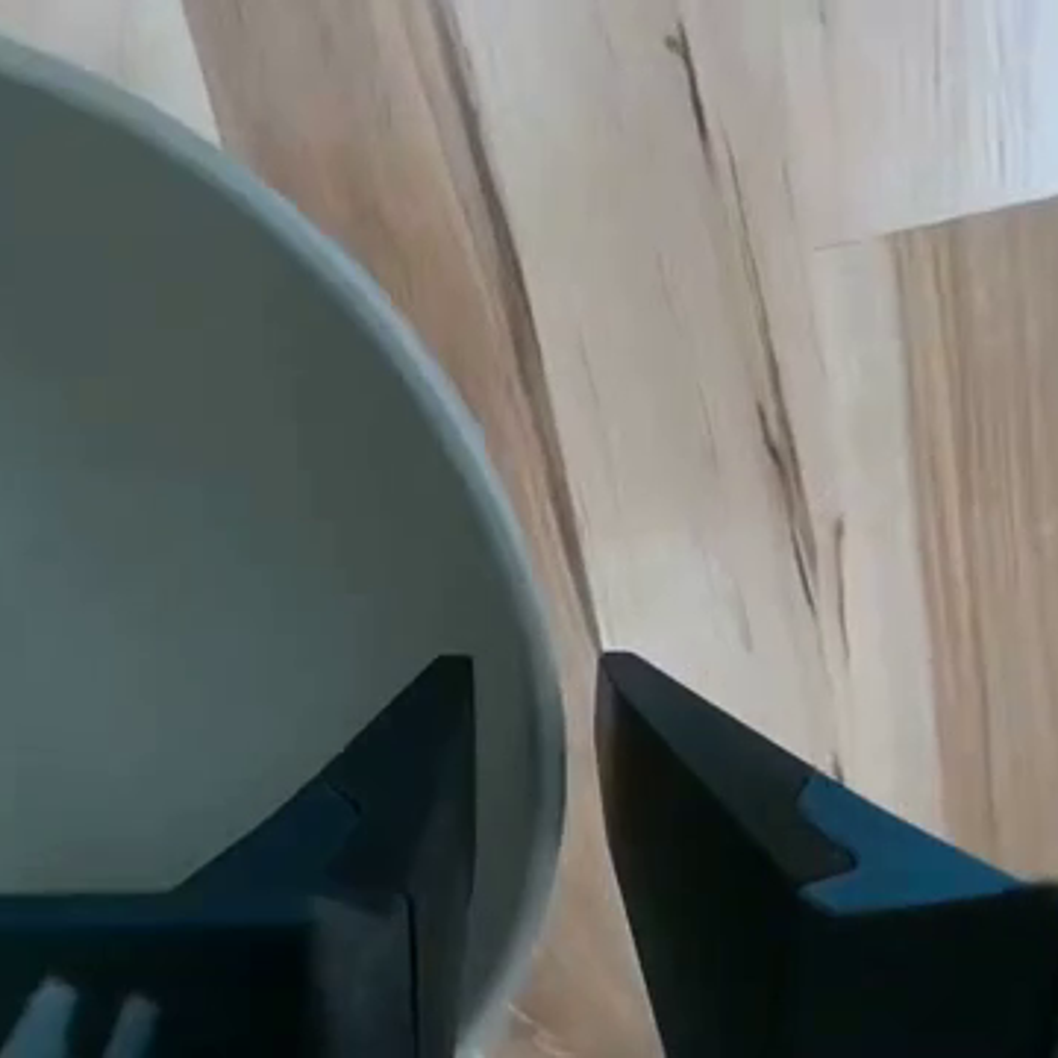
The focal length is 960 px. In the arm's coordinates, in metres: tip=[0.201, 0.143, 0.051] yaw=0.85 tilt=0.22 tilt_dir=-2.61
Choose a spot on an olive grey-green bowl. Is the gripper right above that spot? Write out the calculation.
Olive grey-green bowl: at (4, 512)
Spot straight below the gripper: (588, 536)
Error right in the picture ≈ -0.101 m
Error up in the picture ≈ 0.004 m
Picture right, in the arm's axes = (cos(yaw), sin(yaw)) = (cos(0.85), sin(0.85)) = (0.660, 0.751)
Picture up, in the arm's axes = (-sin(yaw), cos(yaw)) = (-0.751, 0.660)
Move = error right × picture right + error up × picture up = -0.101 × (0.660, 0.751) + 0.004 × (-0.751, 0.660) = (-0.070, -0.073) m
Target = tip + move = (0.201, 0.143) + (-0.070, -0.073) = (0.131, 0.070) m
Length of the move = √((-0.070)² + (-0.073)²) = 0.101 m
Lined up (within 0.02 m)? 0.101 ≥ 0.02, so no
